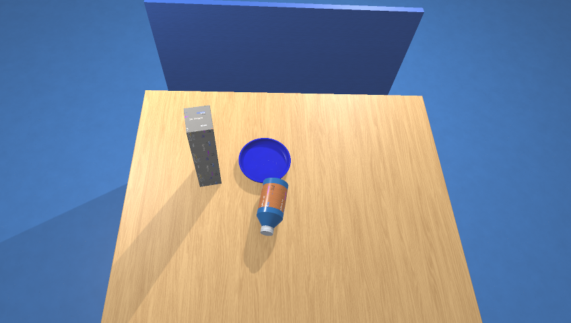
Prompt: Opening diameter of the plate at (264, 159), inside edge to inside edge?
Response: Approx. 0.129 metres

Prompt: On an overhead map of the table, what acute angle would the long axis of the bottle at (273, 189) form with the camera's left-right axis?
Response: Approx. 81 deg

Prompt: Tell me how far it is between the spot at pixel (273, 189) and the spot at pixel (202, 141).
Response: Approx. 0.211 metres

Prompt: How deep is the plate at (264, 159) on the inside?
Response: Approx. 0.013 metres

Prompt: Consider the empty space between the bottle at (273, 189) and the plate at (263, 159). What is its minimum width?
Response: Approx. 0.006 metres

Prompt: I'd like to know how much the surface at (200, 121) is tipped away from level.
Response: Approx. 0 deg

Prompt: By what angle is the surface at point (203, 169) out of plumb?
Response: Approx. 0 deg

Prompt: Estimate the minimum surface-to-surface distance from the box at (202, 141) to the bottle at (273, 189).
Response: Approx. 0.105 metres

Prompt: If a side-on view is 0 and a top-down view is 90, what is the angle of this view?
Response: Approx. 59 deg

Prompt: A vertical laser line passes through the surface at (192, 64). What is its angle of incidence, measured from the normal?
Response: Approx. 90 deg

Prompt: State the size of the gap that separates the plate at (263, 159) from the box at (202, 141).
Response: Approx. 0.051 metres

